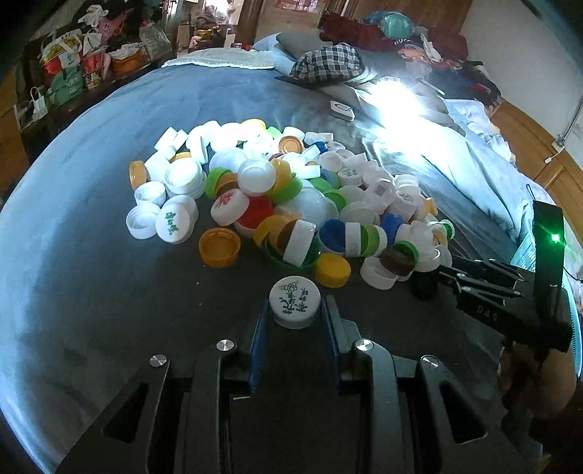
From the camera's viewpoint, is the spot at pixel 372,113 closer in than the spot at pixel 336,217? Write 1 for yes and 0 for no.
0
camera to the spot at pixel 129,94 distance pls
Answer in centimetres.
30.3 cm
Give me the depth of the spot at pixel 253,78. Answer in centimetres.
49.7 cm
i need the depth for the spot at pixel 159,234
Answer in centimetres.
14.7 cm
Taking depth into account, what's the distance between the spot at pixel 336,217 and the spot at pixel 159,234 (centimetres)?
14.8 cm
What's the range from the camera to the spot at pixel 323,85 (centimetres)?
55.7 cm
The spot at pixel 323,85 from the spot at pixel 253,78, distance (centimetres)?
21.7 cm
